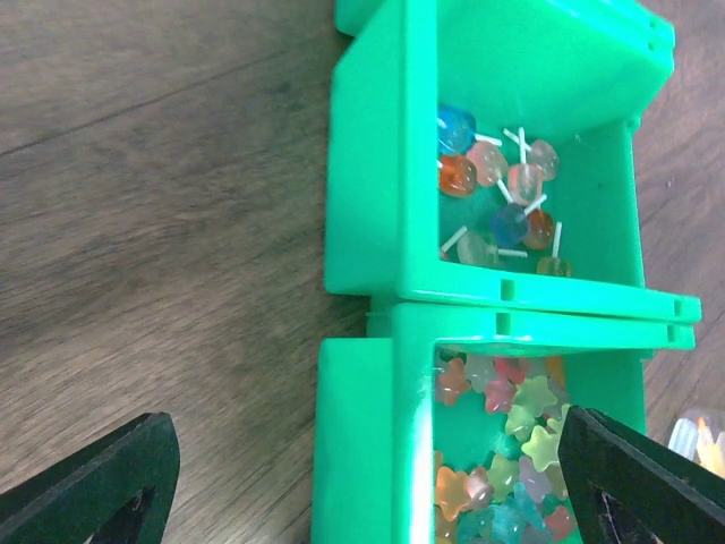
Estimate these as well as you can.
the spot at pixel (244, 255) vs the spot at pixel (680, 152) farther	spot at pixel (680, 152)
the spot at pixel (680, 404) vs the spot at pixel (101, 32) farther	spot at pixel (680, 404)
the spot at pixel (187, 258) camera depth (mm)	164
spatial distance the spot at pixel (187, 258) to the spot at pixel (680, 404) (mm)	336
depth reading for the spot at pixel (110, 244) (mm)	152
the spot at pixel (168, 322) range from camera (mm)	158
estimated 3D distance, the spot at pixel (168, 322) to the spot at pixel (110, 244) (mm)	33
